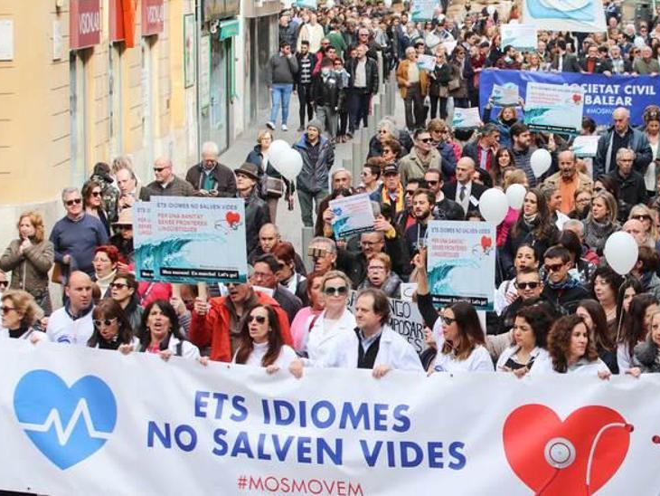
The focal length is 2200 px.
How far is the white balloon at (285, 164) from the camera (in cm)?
2051.6
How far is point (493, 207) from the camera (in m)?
16.656
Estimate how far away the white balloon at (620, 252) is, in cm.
1421.9
